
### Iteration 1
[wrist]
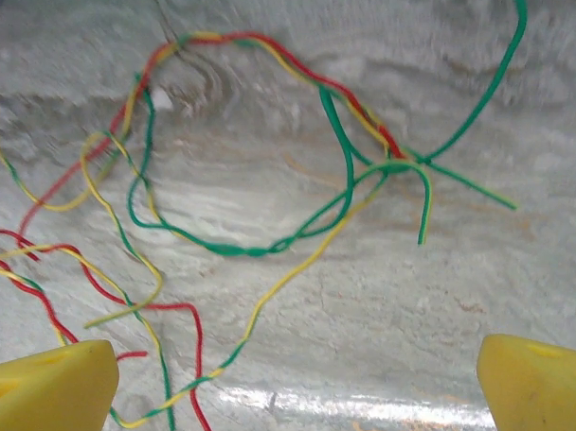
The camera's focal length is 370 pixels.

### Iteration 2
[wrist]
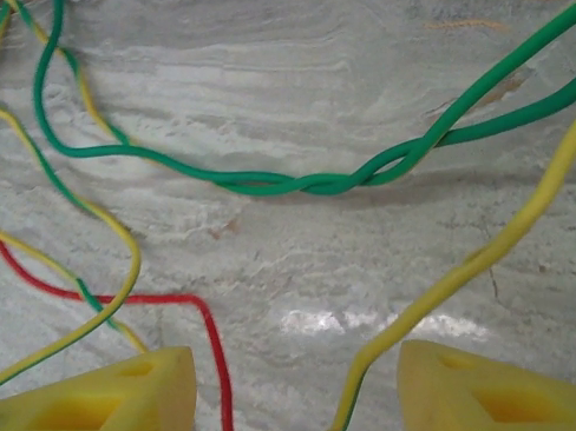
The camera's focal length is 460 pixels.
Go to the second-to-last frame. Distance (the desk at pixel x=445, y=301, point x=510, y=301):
3.0 cm

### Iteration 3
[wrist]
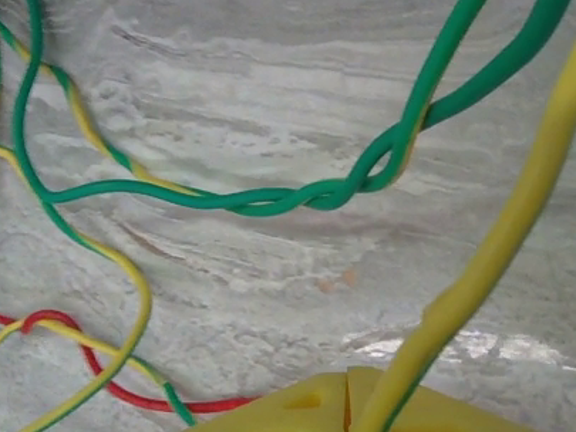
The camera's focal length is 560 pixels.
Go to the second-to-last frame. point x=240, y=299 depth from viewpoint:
14.6 cm
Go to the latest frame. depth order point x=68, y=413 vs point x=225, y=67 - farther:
point x=68, y=413
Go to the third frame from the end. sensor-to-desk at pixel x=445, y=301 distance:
18.9 cm
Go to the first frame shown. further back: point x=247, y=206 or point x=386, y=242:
point x=247, y=206
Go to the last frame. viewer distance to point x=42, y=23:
16.6 cm
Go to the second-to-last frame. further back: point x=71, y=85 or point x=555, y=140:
point x=71, y=85
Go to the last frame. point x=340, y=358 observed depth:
13.7 cm
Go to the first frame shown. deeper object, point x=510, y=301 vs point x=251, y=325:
point x=251, y=325
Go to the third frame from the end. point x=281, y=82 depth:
23.2 cm
